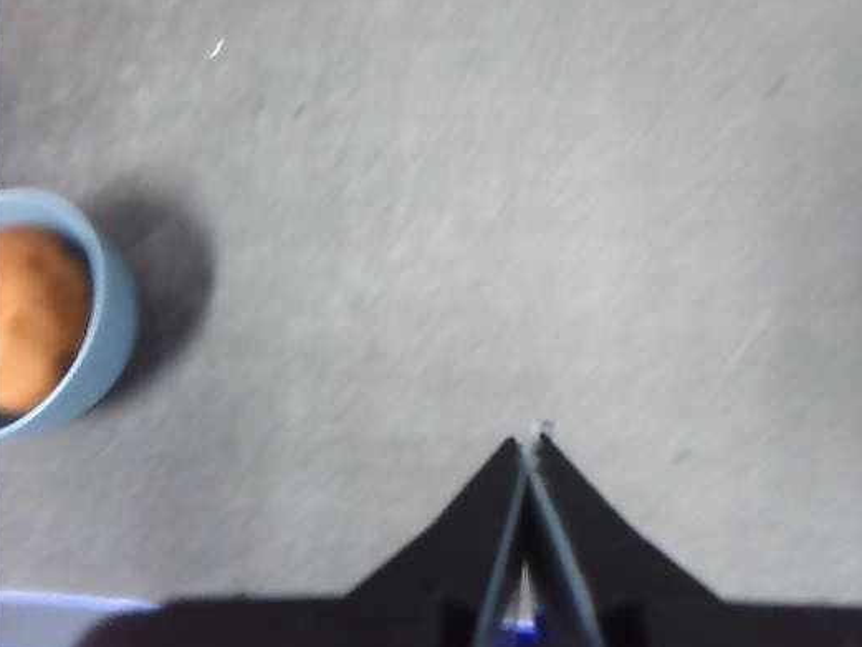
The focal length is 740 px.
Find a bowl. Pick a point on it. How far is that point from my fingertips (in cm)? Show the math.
Where the fingertips would meet: pixel (532, 454), depth ≈ 13.4 cm
Bowl: pixel (90, 331), depth ≈ 32.8 cm
Ahead = object depth - fingertip depth = 32.8 - 13.4 = 19.4 cm
Right of the fingertips ≈ -19.3 cm
Down from the fingertips ≈ -1.7 cm
Total distance = √(ahead² + right² + down²) = √(19.4² + (-19.3)² + (-1.7)²) = 27.4 cm
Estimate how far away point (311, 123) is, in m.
0.393
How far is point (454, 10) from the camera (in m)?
0.400
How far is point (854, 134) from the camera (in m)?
0.349
